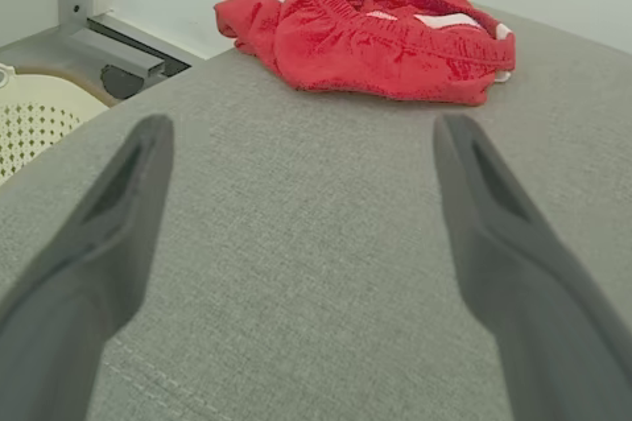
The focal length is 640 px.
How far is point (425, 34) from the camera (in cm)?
41.8
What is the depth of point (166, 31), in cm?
108.5
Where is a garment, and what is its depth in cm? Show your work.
Position in the image: (367, 32)
Opposite edges: (217, 18), (513, 47)
Apparent size = sqrt((513 - 217)^2 + (47 - 18)^2) = 297 px
Physical size ≈ 21.3 cm
Distance from the camera = focal length * physical size / apparent size = 640 * 21.3 / 297 = 45.9 cm
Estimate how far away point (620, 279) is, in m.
0.29
